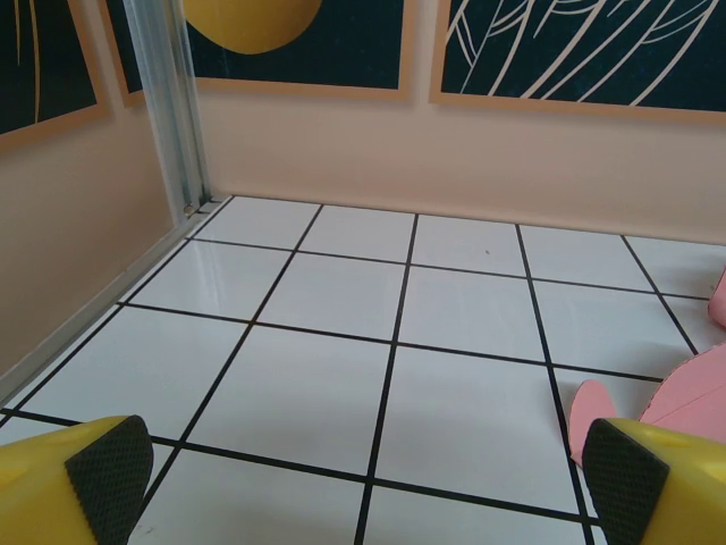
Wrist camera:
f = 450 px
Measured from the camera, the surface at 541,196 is 467 millimetres away.
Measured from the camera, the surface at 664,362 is 288 millimetres away.
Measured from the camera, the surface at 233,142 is 500 millimetres away.
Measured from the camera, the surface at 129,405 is 250 millimetres away.
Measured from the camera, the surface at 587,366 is 285 millimetres away.
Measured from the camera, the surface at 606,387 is 270 millimetres away.
